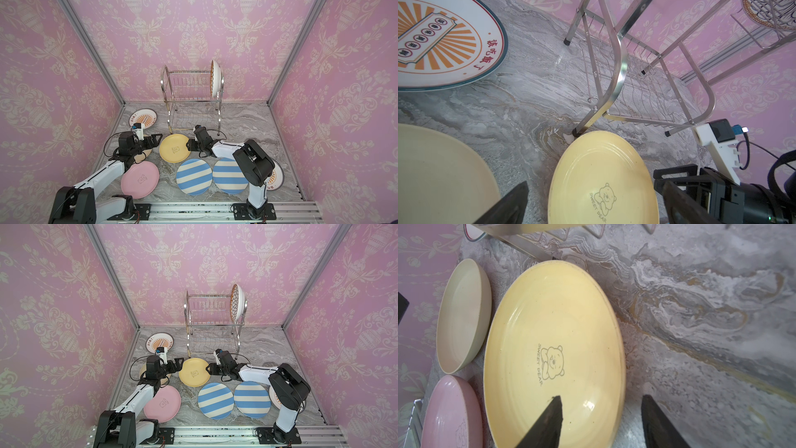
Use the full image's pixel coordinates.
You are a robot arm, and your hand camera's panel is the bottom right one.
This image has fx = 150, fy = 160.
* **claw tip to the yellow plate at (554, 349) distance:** 97mm
